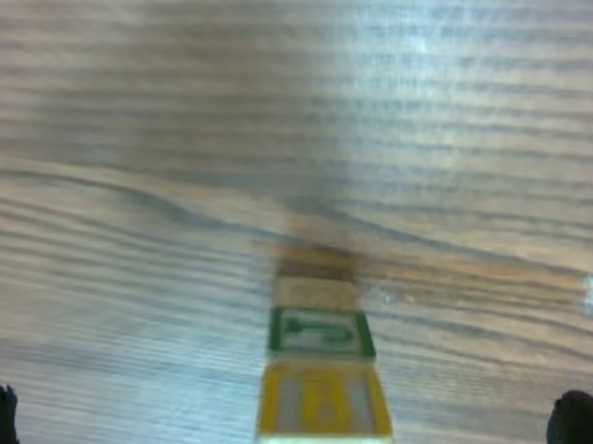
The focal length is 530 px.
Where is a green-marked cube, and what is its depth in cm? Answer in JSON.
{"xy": [315, 333], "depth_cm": 15.0}
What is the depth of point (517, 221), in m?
0.190
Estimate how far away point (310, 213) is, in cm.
18.9
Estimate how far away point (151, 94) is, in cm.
17.8
